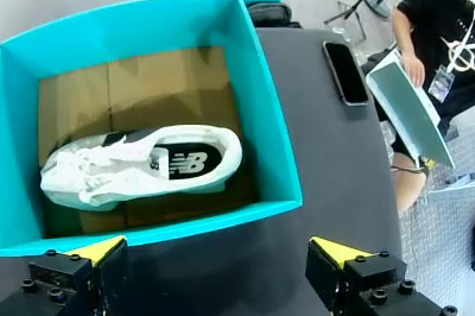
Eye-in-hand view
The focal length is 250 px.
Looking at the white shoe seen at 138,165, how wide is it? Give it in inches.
around 3.1 inches
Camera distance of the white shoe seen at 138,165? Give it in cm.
around 27.7 centimeters
